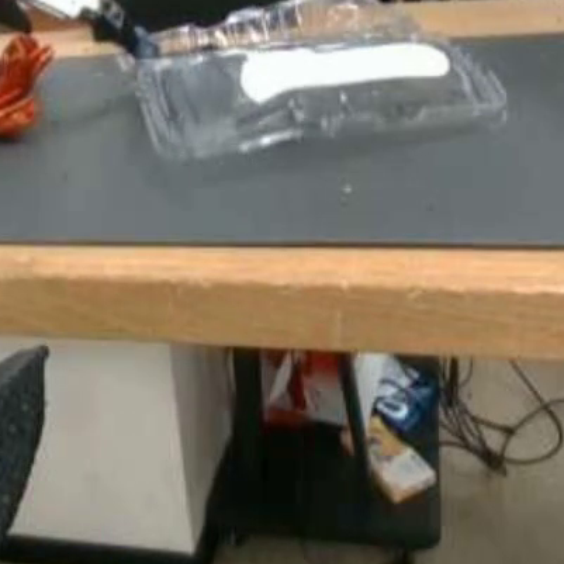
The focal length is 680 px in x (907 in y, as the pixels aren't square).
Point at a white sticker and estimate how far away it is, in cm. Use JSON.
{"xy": [272, 72], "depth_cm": 37.0}
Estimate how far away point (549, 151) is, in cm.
34.5
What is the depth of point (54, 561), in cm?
131.5
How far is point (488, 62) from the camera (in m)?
0.51
